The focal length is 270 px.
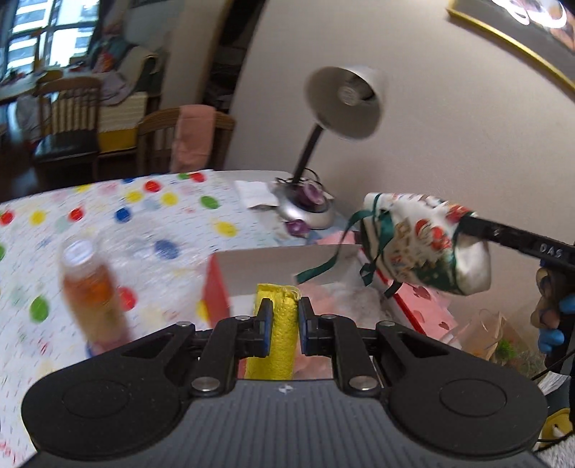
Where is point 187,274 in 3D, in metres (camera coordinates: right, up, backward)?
(-0.160, -0.059, -0.424)

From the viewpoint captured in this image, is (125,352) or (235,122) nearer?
(125,352)

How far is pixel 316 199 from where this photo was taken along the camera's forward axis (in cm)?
62.6

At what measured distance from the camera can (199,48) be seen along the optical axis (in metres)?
1.534

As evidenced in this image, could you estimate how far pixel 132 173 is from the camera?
5.468ft

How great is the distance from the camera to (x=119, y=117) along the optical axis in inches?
55.01

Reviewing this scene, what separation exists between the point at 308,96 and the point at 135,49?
2243 mm

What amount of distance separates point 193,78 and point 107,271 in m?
2.003

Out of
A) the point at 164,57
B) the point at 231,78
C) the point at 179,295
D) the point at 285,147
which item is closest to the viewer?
the point at 179,295

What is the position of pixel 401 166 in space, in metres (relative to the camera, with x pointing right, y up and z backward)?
(0.302, 0.187, -0.629)

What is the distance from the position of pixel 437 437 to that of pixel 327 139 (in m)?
0.820

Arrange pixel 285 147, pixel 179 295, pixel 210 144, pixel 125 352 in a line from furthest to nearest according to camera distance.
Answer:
1. pixel 210 144
2. pixel 285 147
3. pixel 179 295
4. pixel 125 352

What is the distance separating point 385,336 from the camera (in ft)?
0.270

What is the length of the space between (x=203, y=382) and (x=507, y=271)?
68.6 cm

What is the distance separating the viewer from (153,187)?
556 mm

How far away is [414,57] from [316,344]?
2.343ft

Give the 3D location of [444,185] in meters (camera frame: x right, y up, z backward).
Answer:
(0.385, 0.128, -0.558)

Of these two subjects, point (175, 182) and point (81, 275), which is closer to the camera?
point (81, 275)

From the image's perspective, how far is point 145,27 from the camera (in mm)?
1793

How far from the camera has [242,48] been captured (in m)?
3.338

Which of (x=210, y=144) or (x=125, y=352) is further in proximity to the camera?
(x=210, y=144)

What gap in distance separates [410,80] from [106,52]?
3.472 metres

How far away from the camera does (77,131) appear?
1184 mm
